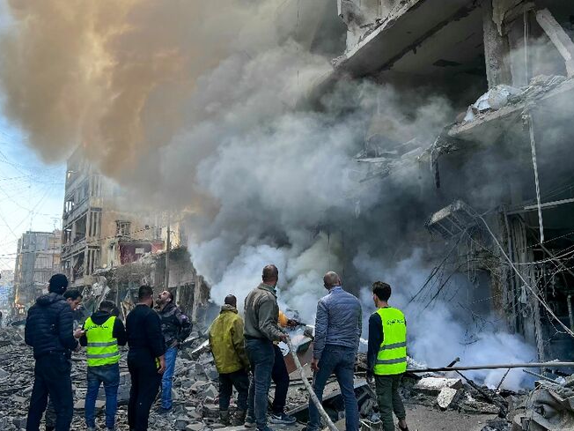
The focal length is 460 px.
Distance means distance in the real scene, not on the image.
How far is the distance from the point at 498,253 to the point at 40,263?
201ft

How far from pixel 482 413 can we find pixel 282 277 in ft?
26.0

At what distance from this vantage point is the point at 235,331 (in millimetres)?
5052

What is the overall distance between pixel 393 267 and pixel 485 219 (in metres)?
3.41

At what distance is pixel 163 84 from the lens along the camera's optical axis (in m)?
15.9

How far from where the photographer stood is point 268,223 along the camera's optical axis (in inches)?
578

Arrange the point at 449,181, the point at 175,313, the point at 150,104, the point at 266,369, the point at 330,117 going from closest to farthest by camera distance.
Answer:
the point at 266,369 → the point at 175,313 → the point at 449,181 → the point at 330,117 → the point at 150,104

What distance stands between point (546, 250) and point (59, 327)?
7090 mm

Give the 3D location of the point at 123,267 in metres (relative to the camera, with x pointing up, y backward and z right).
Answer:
(-3.00, -26.23, -9.44)

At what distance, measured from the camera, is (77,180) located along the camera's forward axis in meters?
40.5

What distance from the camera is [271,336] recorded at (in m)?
4.47

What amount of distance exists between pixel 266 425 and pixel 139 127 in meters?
14.0

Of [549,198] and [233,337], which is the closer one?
[233,337]

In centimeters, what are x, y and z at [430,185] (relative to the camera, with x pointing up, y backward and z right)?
(69, -1064, 330)

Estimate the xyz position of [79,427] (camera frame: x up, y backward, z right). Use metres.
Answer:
(-2.49, -5.33, -2.44)

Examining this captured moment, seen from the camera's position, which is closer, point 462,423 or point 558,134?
point 462,423

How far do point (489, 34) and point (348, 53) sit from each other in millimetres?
3789

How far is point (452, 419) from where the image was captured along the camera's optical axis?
554 centimetres

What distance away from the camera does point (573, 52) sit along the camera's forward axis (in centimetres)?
769

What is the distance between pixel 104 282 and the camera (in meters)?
29.3

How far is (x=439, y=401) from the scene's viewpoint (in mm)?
5942

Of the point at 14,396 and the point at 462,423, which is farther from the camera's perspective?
the point at 14,396

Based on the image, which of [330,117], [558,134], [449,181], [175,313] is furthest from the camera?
[330,117]
